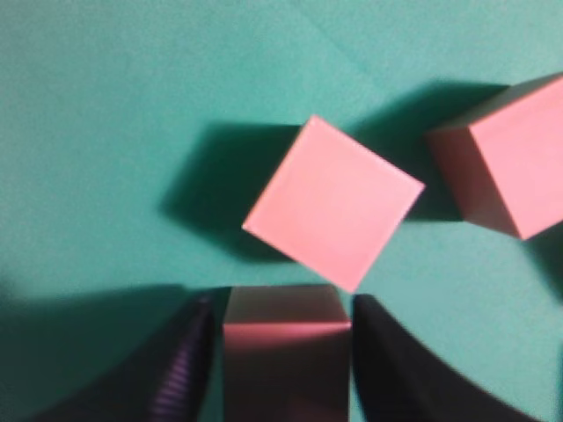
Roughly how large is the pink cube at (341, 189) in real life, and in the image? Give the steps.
Actual size ~ 3.0 cm
Edges: (297, 260), (368, 149)
Apparent size = sqrt((368 - 297)**2 + (260 - 149)**2) = 132 px
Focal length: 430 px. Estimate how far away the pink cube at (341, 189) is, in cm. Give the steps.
Depth = focal length * actual size / apparent size = 430 * 3.0 / 132 = 9.8 cm
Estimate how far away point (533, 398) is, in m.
0.14
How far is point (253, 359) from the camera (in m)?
0.10
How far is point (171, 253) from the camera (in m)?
0.13
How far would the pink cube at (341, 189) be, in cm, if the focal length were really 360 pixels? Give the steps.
Depth = focal length * actual size / apparent size = 360 * 3.0 / 132 = 8.2 cm
